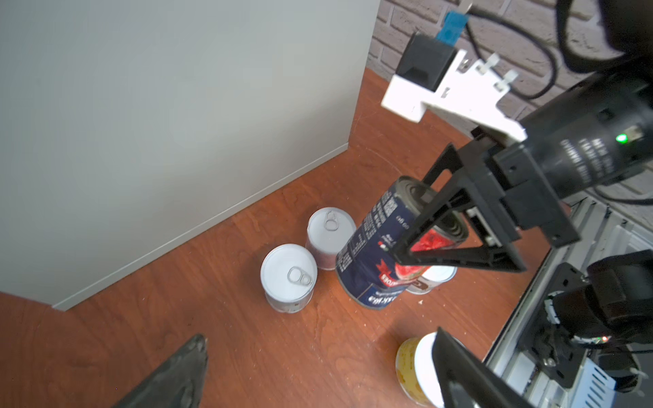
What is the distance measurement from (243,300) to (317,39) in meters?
0.351

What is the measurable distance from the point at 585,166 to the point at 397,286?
144 mm

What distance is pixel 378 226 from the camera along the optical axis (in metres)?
0.201

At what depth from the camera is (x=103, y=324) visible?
31.1 centimetres

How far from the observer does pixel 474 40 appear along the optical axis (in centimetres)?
52.9

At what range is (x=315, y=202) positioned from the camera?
0.444 metres

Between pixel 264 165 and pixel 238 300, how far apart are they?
20.2 cm

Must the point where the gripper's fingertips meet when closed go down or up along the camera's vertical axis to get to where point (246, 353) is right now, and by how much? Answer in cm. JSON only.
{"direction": "down", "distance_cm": 12.6}

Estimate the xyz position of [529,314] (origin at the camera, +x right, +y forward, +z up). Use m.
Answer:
(0.336, 0.368, -0.152)

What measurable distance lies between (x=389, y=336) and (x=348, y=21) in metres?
0.412

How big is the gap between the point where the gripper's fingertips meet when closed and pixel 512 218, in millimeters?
134

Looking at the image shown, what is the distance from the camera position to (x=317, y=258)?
0.351 meters

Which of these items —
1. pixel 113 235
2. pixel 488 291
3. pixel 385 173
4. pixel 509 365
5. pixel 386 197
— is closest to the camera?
pixel 386 197

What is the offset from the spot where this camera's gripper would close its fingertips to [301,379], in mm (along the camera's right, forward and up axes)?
(-24, 206, -153)

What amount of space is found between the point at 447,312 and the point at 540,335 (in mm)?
134

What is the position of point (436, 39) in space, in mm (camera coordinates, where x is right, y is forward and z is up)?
(74, 147, 104)

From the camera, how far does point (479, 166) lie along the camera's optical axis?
0.439 feet

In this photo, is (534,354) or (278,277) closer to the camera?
(278,277)

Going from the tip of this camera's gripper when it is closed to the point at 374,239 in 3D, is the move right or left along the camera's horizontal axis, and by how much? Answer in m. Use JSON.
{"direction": "right", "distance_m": 0.048}

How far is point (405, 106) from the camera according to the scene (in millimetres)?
165

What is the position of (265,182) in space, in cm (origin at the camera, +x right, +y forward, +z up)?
(-9.9, 41.4, 5.1)

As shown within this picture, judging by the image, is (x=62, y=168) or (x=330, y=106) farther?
(x=330, y=106)

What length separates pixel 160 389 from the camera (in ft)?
0.218

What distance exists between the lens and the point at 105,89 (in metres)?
0.193

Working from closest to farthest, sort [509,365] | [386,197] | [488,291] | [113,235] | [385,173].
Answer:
[386,197] → [113,235] → [509,365] → [488,291] → [385,173]

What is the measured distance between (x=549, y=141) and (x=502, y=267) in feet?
0.249
